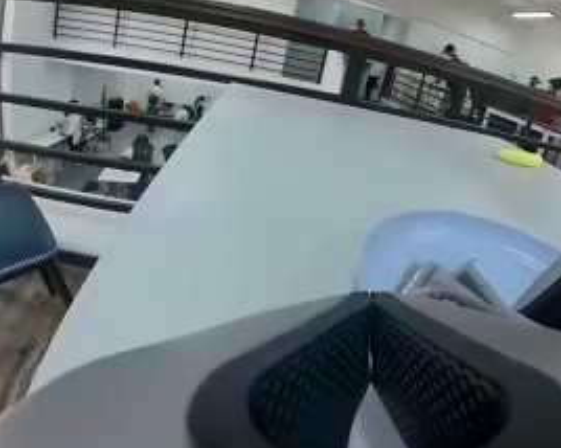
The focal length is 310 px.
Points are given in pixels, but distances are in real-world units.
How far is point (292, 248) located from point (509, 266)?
0.214m

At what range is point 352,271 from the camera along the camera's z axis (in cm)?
26.9

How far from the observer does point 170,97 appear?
22.069 ft

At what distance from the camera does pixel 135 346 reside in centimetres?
18.4

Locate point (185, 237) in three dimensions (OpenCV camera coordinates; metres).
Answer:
(-0.079, 0.013, 0.275)

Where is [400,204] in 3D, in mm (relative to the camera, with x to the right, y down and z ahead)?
(152, -21, 387)

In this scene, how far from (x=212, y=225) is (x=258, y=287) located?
8.4cm

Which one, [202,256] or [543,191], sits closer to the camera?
[202,256]

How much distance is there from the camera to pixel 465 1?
4.790m

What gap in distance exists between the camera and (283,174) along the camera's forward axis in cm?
41.3

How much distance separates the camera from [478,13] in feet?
15.702

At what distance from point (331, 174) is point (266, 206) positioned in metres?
0.138

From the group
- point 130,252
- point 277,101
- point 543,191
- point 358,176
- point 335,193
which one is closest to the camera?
point 130,252

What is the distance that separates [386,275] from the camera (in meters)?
0.241

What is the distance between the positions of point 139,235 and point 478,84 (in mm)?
1210

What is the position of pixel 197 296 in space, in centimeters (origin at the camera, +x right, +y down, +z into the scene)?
(-5.6, 4.9, 22.5)

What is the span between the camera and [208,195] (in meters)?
0.336

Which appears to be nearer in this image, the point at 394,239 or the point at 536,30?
the point at 394,239

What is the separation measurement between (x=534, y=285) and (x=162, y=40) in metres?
7.658

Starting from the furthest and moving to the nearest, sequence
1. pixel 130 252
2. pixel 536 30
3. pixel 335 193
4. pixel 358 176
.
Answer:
pixel 536 30, pixel 358 176, pixel 335 193, pixel 130 252

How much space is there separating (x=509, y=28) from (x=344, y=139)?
7122mm

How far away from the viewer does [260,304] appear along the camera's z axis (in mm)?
226

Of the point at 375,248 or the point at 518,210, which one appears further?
the point at 518,210
